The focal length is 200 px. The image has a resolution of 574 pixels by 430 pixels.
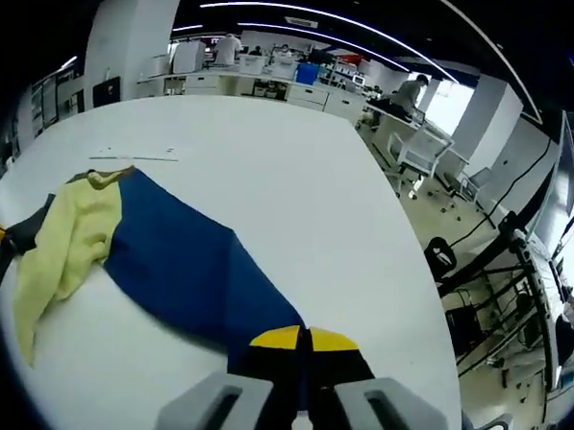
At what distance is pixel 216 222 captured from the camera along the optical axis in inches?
9.41

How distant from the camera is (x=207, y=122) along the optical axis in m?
0.49

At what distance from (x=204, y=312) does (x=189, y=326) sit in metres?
0.02

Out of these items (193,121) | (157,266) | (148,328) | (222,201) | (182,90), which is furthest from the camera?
(182,90)

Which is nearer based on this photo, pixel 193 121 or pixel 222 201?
pixel 222 201

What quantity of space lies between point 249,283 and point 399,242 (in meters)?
0.24

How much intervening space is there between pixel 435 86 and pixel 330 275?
6.04 m

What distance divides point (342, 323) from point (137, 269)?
8.74 inches

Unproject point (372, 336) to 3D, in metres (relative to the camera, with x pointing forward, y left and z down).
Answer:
(0.170, -0.089, 0.126)

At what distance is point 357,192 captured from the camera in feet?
1.20

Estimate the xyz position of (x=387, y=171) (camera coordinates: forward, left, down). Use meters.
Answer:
(2.260, -1.240, -0.568)

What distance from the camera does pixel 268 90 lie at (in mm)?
3958

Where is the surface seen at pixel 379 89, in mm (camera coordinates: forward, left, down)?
(4589, -2552, -3700)

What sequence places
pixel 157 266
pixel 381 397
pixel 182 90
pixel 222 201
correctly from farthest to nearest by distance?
pixel 182 90
pixel 222 201
pixel 157 266
pixel 381 397

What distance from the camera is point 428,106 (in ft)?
12.24

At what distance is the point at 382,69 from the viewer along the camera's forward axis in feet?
13.91

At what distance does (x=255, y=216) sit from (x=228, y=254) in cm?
7.3

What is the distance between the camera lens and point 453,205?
2353 millimetres

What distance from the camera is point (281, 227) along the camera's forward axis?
0.26 metres

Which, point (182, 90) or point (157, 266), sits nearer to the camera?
point (157, 266)

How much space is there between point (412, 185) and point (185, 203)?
9.152 feet

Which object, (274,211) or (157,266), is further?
(274,211)

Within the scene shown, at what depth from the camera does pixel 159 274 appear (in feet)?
0.56
